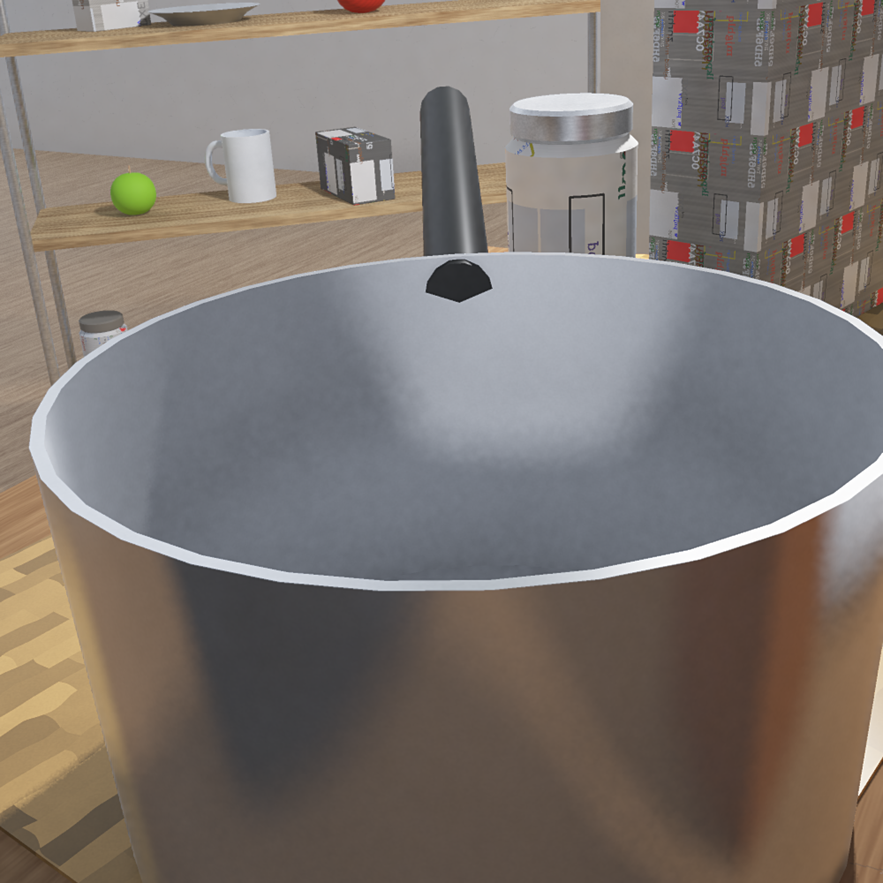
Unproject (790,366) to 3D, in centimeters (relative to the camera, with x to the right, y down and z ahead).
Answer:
(9.5, -2.0, 31.2)

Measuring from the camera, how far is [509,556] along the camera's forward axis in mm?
400

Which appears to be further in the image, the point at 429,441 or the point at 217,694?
the point at 429,441

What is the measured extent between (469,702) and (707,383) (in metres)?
0.18

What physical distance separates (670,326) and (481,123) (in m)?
3.65

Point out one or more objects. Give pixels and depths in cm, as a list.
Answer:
- pot [479, 478]: 38.9 cm

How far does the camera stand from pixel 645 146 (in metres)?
0.98

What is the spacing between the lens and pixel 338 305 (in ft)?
1.17

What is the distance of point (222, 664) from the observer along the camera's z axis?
20.0 cm

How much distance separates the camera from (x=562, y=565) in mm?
397

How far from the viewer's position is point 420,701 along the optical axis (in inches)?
7.51

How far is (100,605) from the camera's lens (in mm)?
220

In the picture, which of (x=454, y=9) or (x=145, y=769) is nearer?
(x=145, y=769)

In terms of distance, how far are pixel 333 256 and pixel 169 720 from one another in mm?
3030

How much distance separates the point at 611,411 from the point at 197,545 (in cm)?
13.7

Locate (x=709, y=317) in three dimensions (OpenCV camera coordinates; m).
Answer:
(0.078, -0.036, 0.334)

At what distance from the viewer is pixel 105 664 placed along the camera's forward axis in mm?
231

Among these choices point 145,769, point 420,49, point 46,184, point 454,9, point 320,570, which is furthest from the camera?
point 46,184
